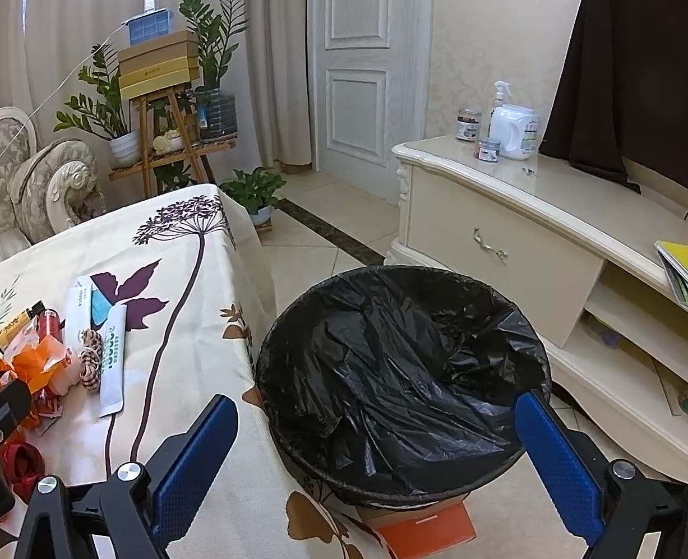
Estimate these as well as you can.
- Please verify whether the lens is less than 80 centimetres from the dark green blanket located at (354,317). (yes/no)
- Dark green blanket not visible.
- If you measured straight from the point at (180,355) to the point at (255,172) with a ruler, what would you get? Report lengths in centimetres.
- 137.2 centimetres.
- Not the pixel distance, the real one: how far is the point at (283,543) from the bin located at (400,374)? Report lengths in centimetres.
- 25.7 centimetres.
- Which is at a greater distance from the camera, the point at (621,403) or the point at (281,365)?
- The point at (621,403).
